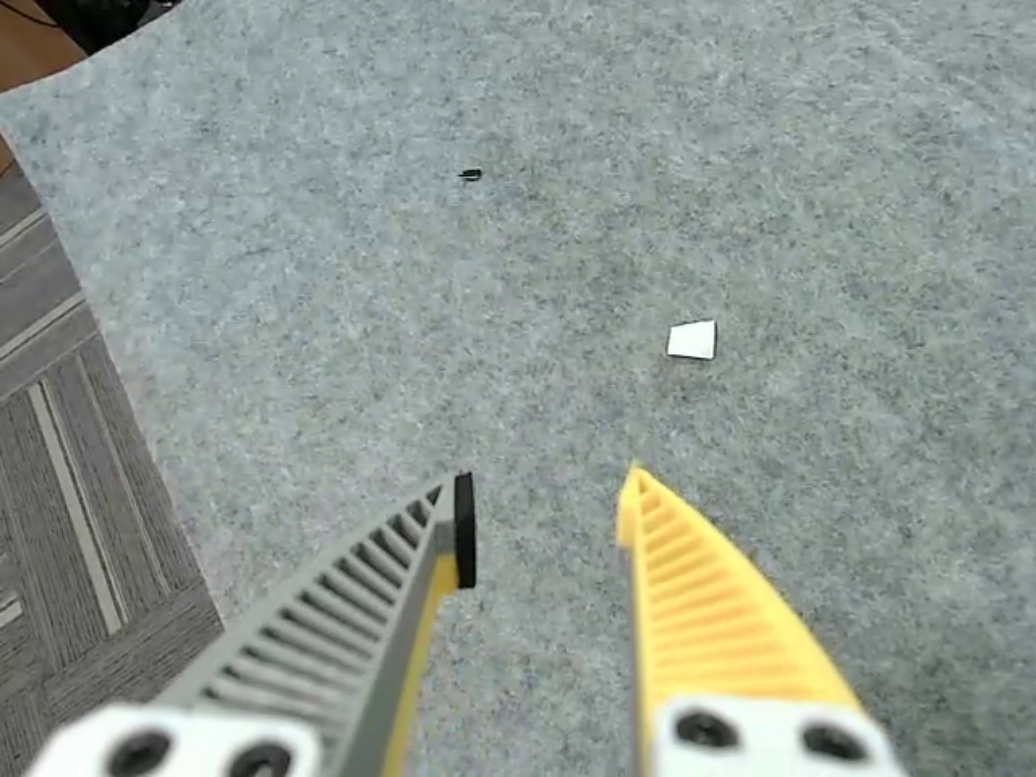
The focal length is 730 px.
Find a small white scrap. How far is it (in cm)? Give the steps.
Location: (692, 340)
Edges: (667, 339), (716, 339)
Size in the image = 716 - 667 = 49 px
True size ~ 1.5 cm
Distance = focal length * true size / size in the image = 730 * 1.5 / 49 = 22.3 cm
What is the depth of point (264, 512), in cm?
24.8
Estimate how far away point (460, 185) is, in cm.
27.3
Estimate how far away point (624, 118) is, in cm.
26.4
